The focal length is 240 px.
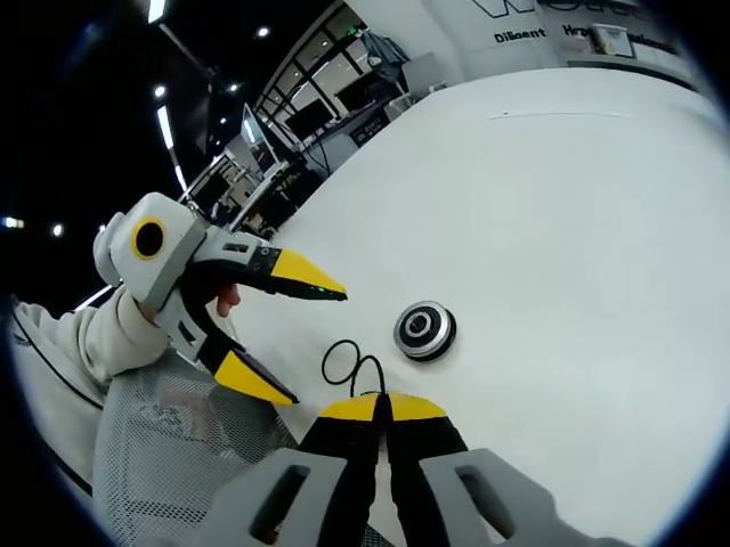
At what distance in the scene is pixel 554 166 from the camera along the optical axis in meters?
0.19

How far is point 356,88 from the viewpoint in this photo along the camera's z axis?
7.593 ft

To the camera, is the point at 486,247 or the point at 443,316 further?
the point at 486,247

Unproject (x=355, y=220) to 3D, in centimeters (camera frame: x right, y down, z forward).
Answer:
(-2.9, -9.2, 36.2)

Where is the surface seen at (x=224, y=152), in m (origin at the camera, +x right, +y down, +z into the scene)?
(-3.059, -2.612, 3.711)

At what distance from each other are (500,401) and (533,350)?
0.04 m

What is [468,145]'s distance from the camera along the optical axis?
32.2cm

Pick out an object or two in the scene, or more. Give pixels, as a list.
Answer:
- rubber ring (353, 367)

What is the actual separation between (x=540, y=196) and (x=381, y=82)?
2393mm

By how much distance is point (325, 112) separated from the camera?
2.12 metres

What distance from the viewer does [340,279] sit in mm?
286

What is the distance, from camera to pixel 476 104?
0.45 meters

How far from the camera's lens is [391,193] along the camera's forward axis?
353mm

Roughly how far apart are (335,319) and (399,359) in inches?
3.68

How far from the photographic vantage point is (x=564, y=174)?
0.18 meters

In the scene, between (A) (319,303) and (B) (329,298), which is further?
(A) (319,303)

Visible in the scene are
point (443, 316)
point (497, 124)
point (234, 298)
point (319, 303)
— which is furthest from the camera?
point (497, 124)

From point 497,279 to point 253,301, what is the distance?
1.333 feet
